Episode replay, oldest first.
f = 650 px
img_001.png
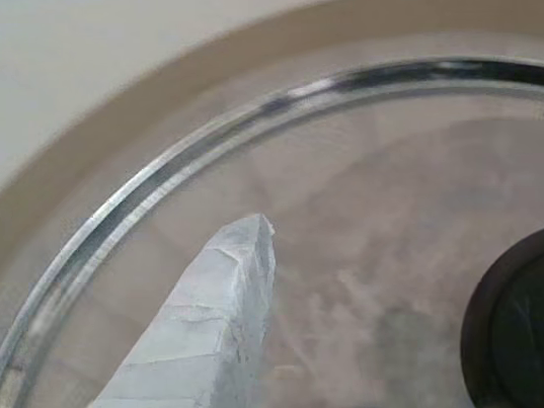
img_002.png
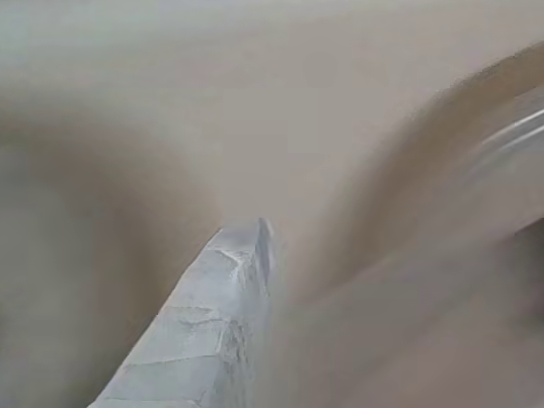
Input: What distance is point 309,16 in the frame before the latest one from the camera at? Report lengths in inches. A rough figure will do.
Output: Close to 8 inches.
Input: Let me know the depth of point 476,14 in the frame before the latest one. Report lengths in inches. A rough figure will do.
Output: Maybe 8 inches.
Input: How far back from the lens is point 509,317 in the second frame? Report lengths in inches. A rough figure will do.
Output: It's about 9 inches away.
